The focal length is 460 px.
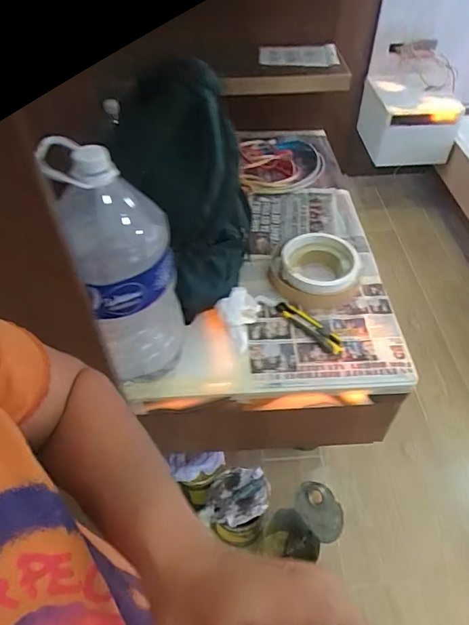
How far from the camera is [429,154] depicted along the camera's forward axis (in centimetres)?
226.6

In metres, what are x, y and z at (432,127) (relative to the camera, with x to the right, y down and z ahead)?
(0.938, -0.880, 2.167)

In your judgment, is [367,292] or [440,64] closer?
[367,292]

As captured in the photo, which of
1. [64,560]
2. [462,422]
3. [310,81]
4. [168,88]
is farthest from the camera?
[462,422]

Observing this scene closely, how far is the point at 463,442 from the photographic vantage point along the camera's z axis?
172.3cm

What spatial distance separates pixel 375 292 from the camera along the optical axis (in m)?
0.964

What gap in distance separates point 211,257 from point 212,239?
37mm

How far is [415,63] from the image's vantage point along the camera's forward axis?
2178mm

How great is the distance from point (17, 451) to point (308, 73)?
1.179m

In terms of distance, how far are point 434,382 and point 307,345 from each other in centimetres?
128.3

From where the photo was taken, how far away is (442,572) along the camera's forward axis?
1422 mm

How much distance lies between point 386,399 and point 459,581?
946 mm

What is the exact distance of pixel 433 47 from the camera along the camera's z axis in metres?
2.155

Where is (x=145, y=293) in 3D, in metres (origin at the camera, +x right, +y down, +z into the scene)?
(-0.126, -0.027, 0.643)

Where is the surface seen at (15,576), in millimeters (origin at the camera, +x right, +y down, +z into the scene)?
(-119, 144, 248)

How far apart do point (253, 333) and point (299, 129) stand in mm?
805

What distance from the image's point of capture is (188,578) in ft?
0.789

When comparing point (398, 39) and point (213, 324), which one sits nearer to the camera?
point (213, 324)

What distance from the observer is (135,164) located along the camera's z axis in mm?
1113

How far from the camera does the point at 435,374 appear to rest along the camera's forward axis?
1.946 meters

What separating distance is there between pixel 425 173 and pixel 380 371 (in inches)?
77.00

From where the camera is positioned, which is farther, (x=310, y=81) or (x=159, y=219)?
(x=310, y=81)

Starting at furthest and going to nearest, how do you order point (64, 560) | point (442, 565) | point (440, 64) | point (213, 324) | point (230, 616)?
1. point (440, 64)
2. point (442, 565)
3. point (213, 324)
4. point (64, 560)
5. point (230, 616)
